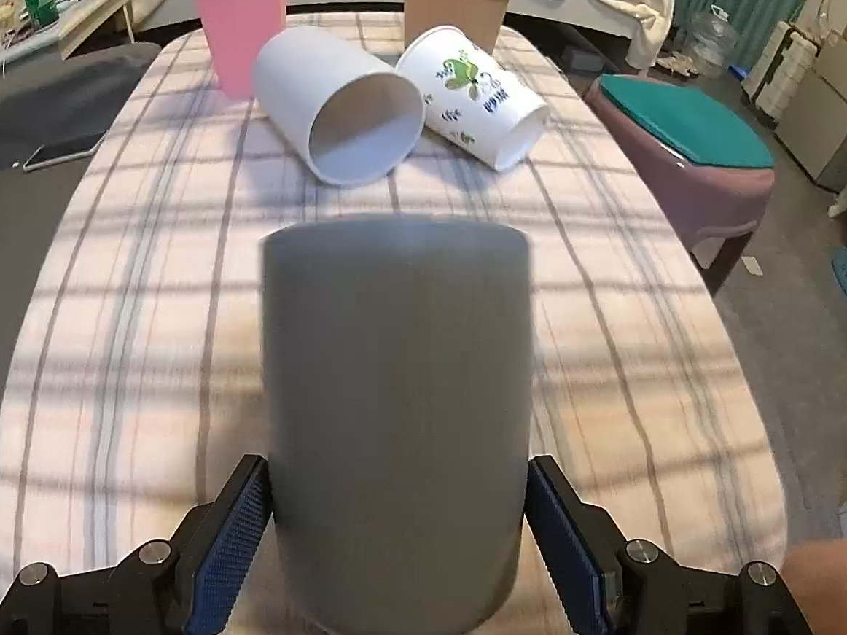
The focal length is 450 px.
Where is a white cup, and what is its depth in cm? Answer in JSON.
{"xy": [476, 103], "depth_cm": 21.7}
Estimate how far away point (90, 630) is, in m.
0.06
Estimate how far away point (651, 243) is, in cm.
23.7
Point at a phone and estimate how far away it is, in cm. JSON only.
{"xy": [79, 146], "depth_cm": 54.3}
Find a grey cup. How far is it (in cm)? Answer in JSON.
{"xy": [399, 331], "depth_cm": 8.3}
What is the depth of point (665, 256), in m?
0.23
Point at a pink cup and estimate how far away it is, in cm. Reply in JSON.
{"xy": [240, 5], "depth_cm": 21.8}
